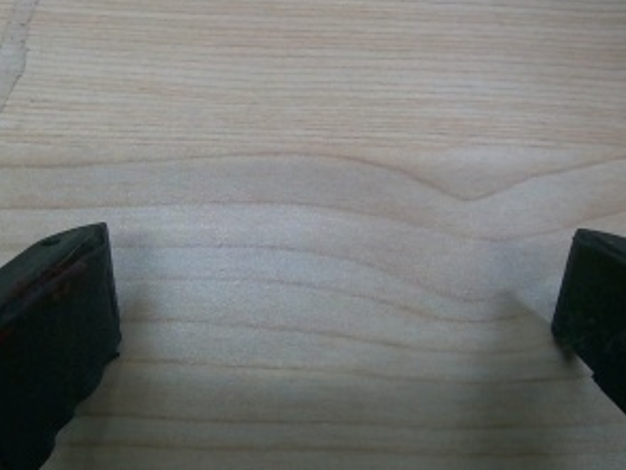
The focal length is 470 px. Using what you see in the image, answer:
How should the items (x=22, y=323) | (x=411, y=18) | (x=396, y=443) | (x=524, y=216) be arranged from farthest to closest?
(x=411, y=18), (x=524, y=216), (x=396, y=443), (x=22, y=323)

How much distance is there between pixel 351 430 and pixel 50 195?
10.7 cm

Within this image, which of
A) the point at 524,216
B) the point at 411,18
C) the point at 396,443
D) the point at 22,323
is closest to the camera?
the point at 22,323

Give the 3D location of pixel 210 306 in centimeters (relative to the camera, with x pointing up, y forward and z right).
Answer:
(-2.0, 12.6, -2.8)

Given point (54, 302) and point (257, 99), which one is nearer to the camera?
point (54, 302)

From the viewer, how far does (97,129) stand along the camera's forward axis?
0.140m

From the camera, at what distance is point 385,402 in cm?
12.2

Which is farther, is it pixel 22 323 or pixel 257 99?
pixel 257 99

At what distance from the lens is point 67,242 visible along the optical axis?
81 mm

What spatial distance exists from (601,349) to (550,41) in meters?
0.123

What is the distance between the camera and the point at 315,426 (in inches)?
4.67

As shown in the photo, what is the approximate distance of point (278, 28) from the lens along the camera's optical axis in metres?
0.160

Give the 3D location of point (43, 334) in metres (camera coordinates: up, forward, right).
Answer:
(-0.015, 0.069, -0.041)

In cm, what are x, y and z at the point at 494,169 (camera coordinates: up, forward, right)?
(2.0, 14.7, 5.7)

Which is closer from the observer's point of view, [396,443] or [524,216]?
[396,443]

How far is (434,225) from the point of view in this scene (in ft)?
0.456

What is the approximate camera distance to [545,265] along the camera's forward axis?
13.8cm

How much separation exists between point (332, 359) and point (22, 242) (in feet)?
0.305

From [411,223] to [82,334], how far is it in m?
0.094

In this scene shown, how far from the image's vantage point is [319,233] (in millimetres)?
135

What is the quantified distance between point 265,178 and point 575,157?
0.099 meters

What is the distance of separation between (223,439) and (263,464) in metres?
0.012

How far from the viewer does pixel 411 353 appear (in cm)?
12.6
